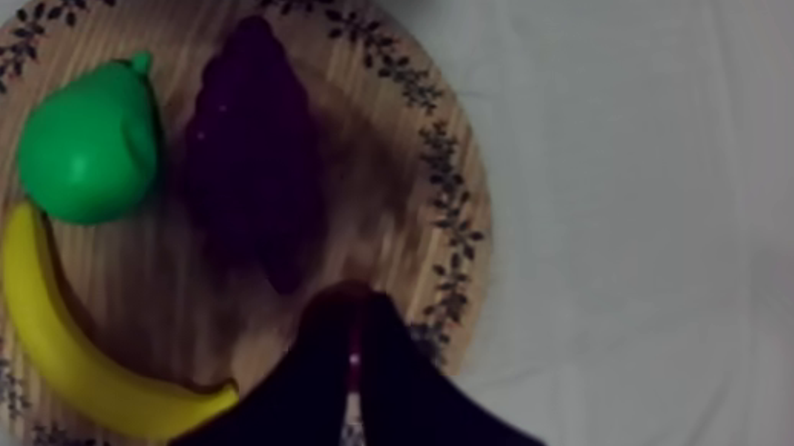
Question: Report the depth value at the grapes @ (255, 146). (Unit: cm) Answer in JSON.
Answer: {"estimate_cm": 25.6}

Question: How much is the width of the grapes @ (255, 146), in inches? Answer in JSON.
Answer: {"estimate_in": 2.5}

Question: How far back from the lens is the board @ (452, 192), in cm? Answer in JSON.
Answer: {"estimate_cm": 31.8}

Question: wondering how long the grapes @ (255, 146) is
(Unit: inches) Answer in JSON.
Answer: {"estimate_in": 4.5}

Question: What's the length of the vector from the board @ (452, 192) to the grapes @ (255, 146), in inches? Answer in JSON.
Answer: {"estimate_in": 4.5}

